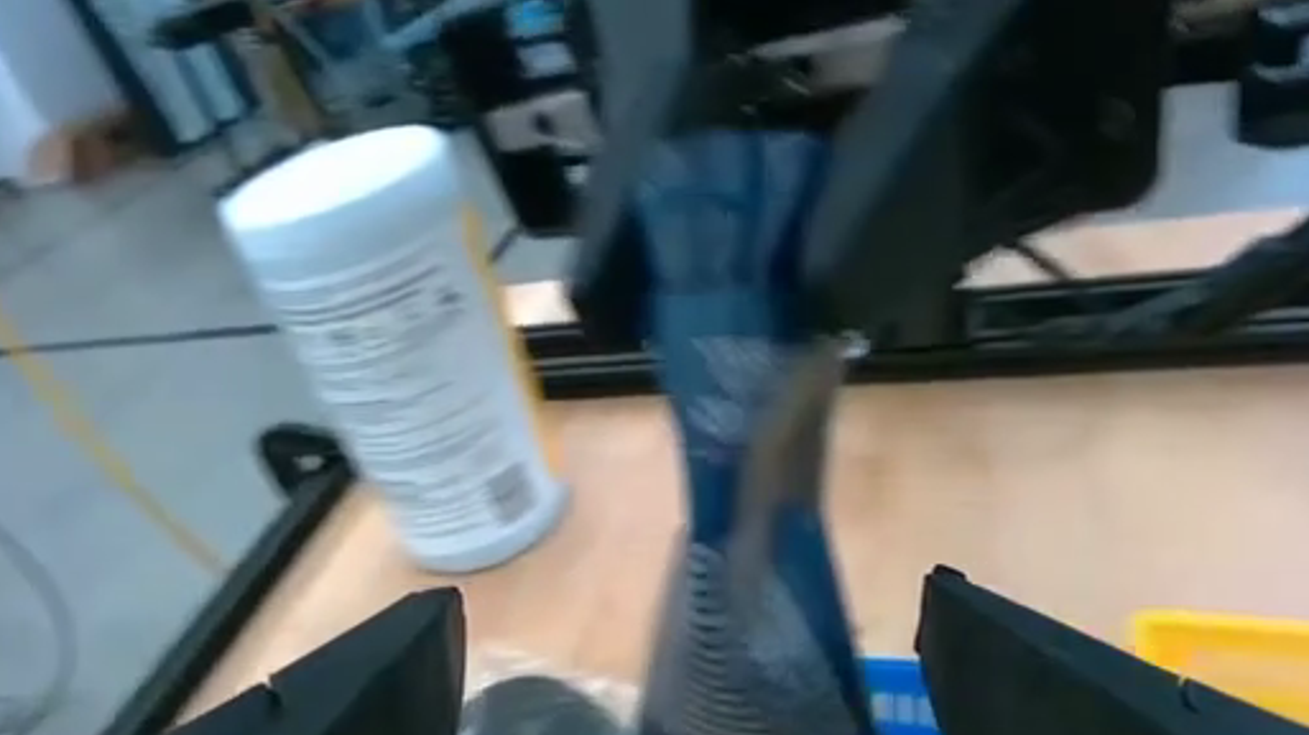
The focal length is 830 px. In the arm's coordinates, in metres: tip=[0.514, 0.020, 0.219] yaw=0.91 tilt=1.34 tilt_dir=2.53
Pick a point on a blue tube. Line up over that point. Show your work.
Blue tube: pixel (746, 552)
Spot straight below the gripper: (687, 603)
Gap right in the image ≈ 0.008 m
Gap up in the image ≈ -0.002 m
Image right, in the arm's axes = (cos(yaw), sin(yaw)) = (cos(0.91), sin(0.91)) = (0.614, 0.790)
Image up, in the arm's axes = (-sin(yaw), cos(yaw)) = (-0.790, 0.614)
Move = gap right × image right + gap up × image up = 0.008 × (0.614, 0.790) + (-0.002) × (-0.790, 0.614) = (0.006, 0.005) m
New position = tip + move = (0.514, 0.020) + (0.006, 0.005) = (0.520, 0.025) m
Length of the move = √(0.006² + 0.005²) = 0.008 m
Already lined up (within 0.02 m)? 0.008 < 0.02, so yes
